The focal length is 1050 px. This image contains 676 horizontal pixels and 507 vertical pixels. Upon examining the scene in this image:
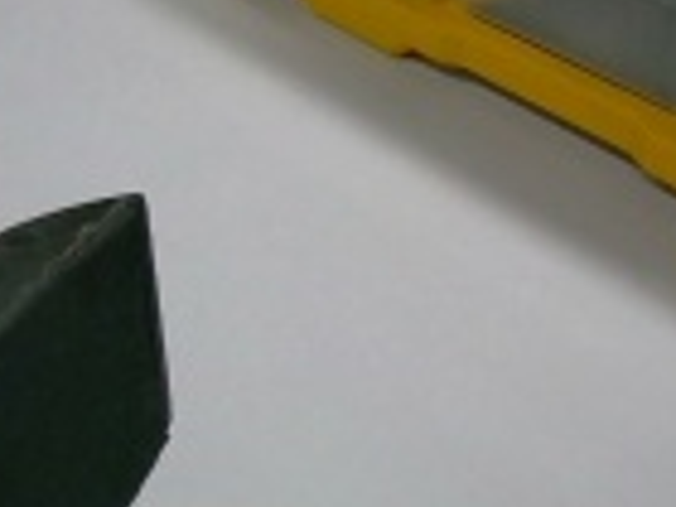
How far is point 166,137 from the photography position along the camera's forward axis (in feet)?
1.190

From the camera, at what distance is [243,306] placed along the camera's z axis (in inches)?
11.73

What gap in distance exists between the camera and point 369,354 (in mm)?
280

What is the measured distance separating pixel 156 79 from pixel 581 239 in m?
0.167

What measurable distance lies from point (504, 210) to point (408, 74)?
88 mm

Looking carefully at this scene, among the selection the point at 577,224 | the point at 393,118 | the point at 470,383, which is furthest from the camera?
the point at 393,118

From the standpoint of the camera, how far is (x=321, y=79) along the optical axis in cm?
38.8

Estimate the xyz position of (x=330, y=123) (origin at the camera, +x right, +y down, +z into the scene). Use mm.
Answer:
(-1, -45, 367)

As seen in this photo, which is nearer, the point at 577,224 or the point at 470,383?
the point at 470,383

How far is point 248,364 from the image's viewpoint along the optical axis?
281 mm

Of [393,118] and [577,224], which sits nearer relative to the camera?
[577,224]

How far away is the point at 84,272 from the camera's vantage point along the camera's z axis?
0.086 m

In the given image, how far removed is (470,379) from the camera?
0.272 meters

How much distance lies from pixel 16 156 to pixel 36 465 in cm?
28.9

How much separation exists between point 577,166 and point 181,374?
0.475 feet

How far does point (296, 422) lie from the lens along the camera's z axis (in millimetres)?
265

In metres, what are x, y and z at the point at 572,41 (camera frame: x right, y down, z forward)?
(0.078, -0.071, 0.340)

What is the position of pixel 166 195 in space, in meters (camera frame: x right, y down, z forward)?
(-0.050, -0.018, 0.338)

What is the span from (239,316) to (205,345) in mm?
13

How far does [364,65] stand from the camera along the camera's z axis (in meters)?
0.396

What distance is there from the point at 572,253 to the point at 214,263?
4.04 inches

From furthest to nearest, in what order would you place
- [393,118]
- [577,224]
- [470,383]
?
[393,118]
[577,224]
[470,383]
